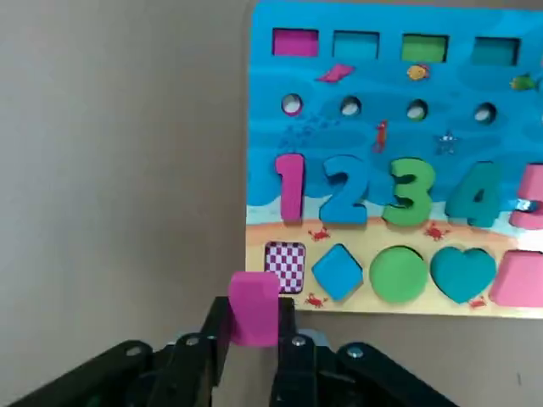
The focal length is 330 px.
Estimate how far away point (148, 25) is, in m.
0.18
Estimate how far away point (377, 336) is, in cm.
21.1
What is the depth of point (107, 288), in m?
0.21
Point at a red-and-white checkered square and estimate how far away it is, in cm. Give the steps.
Pixel: (285, 256)
Opposite edges: (265, 267), (304, 267)
Size in the image = 304 - 265 = 39 px
Physical size ≈ 2.2 cm
Distance = focal length · physical size / size in the image = 330 · 2.2 / 39 = 18.6 cm
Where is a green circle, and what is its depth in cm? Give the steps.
Pixel: (399, 271)
Opposite edges: (370, 274), (428, 274)
Size in the image = 428 - 370 = 58 px
Physical size ≈ 3.3 cm
Distance = focal length · physical size / size in the image = 330 · 3.3 / 58 = 18.8 cm
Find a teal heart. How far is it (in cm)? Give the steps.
Pixel: (461, 273)
Opposite edges: (441, 290), (482, 249)
Size in the image = √((482 - 441)² + (290 - 249)²) = 58 px
Physical size ≈ 3.2 cm
Distance = focal length · physical size / size in the image = 330 · 3.2 / 58 = 18.2 cm
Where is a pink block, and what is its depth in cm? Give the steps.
Pixel: (253, 292)
Opposite edges: (252, 346), (254, 272)
Size in the image = √((254 - 252)² + (346 - 272)²) = 74 px
Physical size ≈ 3.3 cm
Distance = focal length · physical size / size in the image = 330 · 3.3 / 74 = 14.7 cm
